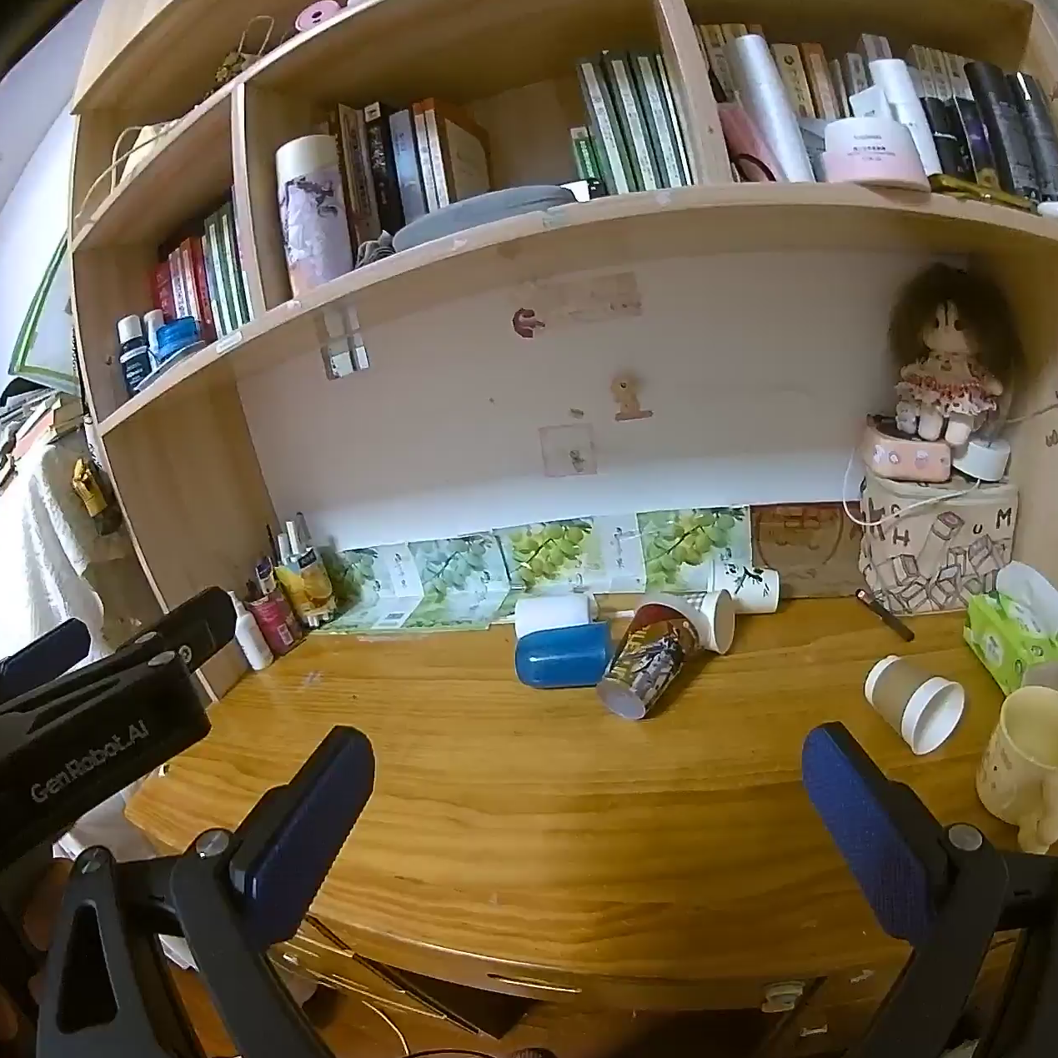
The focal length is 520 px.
Prompt: Who is nearer to the camera, the blue plastic cup at (570, 654) or the white cup at (922, 704)?
A) the white cup
B) the blue plastic cup
Response: A

Prompt: Give your best guess for how wide the brown paper cup at (658, 644) is.
A) 6.4 cm
B) 3.9 cm
C) 2.3 cm
Response: A

Prompt: What is the maximum extent of the brown paper cup at (658, 644)?
A) 12.1 cm
B) 42.2 cm
C) 78.7 cm
D) 22.6 cm
Response: A

Prompt: Please tell me the depth of the brown paper cup at (658, 644) as seen from the camera.
A) 81.7 cm
B) 50.0 cm
C) 30.5 cm
Response: B

Prompt: What's the distance from my viewpoint to the green tissue pack?
A) 18.3 cm
B) 37.6 cm
Response: B

